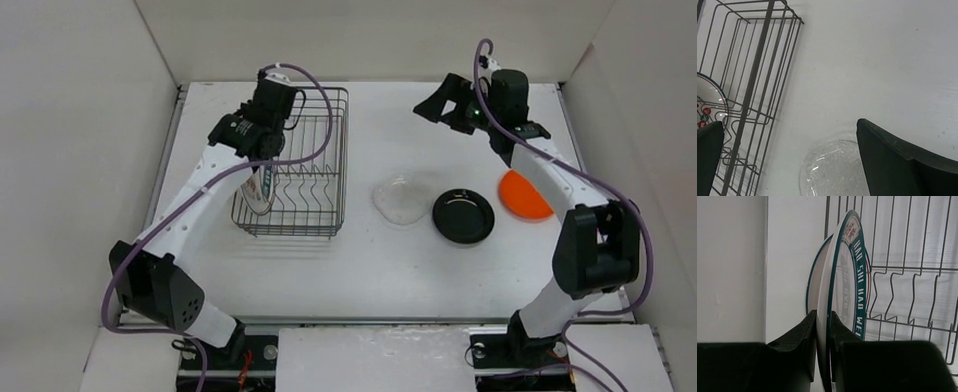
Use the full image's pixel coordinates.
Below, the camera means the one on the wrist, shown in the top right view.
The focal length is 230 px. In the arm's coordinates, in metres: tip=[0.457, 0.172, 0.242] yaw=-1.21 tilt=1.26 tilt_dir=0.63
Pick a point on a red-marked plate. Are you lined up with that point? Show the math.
Red-marked plate: at (703, 99)
Spot straight below the gripper: (893, 143)
Gap right in the image ≈ -0.355 m
Gap up in the image ≈ 0.108 m
Image right, in the arm's axes = (cos(yaw), sin(yaw)) = (cos(-1.21), sin(-1.21)) = (0.353, -0.936)
Image up, in the arm's axes = (-sin(yaw), cos(yaw)) = (0.936, 0.353)
Move = gap right · image right + gap up · image up = -0.355 · (0.353, -0.936) + 0.108 · (0.936, 0.353) = (-0.024, 0.370) m
Target = tip + move = (0.457, 0.172) + (-0.024, 0.370) = (0.433, 0.542) m
Length of the move = √((-0.024)² + 0.370²) = 0.371 m
Lined up (within 0.02 m)? 0.371 ≥ 0.02, so no
